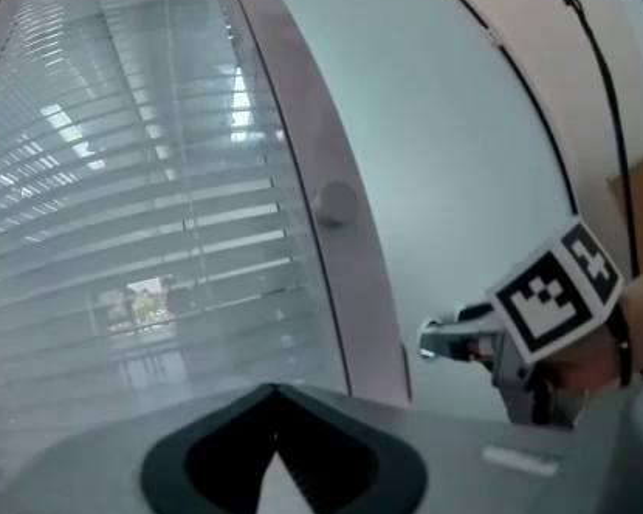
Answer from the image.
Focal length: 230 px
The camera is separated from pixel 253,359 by 14.0 cm.
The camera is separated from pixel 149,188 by 12.4 cm.
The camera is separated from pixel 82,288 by 9.7 cm.
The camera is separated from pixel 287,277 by 15.7 cm.
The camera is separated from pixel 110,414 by 9.7 cm.
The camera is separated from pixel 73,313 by 9.2 cm.
